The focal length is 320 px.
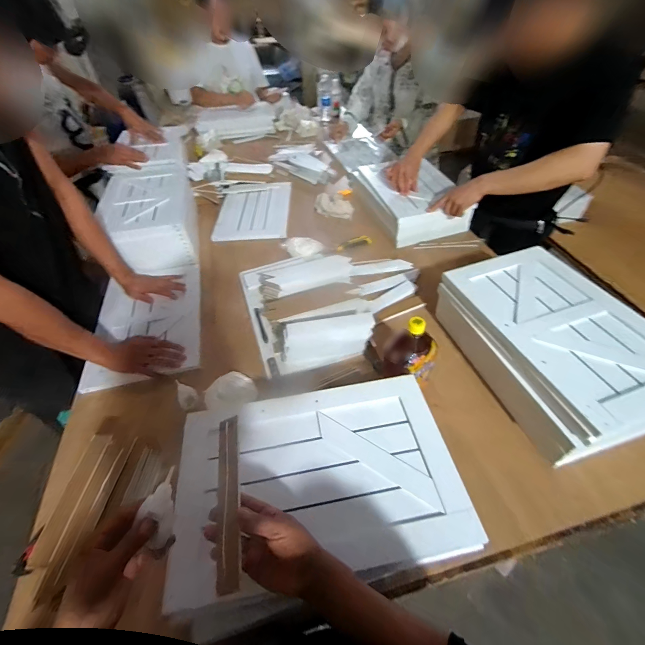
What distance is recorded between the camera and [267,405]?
23.05 inches

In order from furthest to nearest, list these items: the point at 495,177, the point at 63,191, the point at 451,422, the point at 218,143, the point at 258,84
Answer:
the point at 258,84
the point at 218,143
the point at 495,177
the point at 63,191
the point at 451,422

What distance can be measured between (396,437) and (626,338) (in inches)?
19.23

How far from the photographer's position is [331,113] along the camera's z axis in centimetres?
202.3

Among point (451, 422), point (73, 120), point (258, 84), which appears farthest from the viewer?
point (258, 84)

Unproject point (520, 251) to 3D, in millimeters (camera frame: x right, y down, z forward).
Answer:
(493, -176, 806)

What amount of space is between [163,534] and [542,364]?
2.077 feet

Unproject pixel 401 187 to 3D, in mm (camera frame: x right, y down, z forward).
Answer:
(272, -468, 1118)

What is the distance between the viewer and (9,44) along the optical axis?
1.616 feet

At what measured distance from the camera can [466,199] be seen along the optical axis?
0.97 meters

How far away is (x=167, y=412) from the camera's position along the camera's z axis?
0.72m

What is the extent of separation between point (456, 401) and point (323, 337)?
13.03 inches

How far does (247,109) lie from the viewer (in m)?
1.90

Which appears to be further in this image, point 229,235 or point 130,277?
point 229,235

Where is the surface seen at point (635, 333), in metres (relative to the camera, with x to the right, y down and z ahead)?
(0.604, 0.021, 0.623)

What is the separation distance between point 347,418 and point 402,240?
0.72 metres

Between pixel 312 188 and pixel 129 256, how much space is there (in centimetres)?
79.3

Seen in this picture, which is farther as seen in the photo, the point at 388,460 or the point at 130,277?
the point at 130,277

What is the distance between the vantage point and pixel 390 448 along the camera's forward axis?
52.6 centimetres

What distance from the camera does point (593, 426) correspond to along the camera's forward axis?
1.658 ft

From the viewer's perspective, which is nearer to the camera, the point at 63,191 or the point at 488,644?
the point at 63,191

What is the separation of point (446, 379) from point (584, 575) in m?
1.19

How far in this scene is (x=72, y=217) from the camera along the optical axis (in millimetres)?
823
